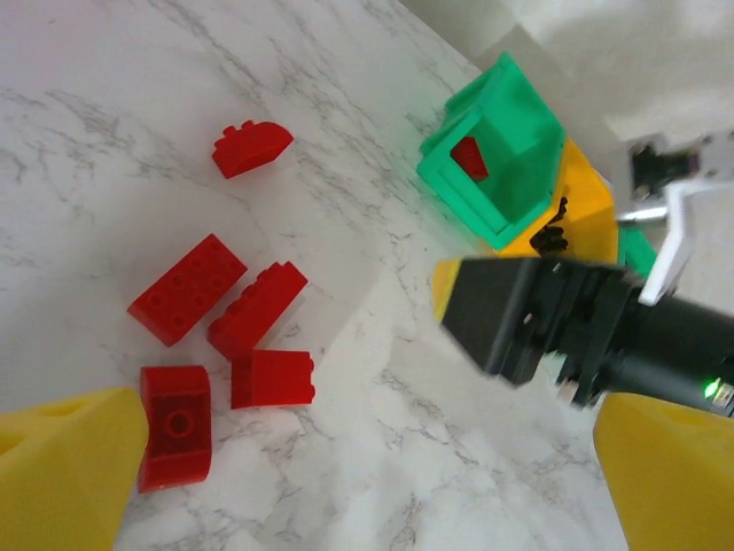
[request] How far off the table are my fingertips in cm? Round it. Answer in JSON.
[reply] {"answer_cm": 19}
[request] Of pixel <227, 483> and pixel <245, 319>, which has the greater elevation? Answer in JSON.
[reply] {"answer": "pixel <245, 319>"}
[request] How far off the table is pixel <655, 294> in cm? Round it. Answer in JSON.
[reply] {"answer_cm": 20}
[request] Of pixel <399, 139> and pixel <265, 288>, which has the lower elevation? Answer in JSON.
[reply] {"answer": "pixel <399, 139>"}
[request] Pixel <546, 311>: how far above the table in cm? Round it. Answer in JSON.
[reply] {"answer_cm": 17}
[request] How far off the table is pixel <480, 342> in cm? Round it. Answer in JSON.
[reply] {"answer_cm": 14}
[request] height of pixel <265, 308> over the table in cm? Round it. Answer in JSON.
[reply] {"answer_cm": 3}
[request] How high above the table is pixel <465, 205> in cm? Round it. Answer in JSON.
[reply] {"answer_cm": 3}
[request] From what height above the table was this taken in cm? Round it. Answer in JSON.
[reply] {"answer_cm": 27}
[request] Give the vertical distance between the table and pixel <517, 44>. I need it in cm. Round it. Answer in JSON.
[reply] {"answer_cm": 5}
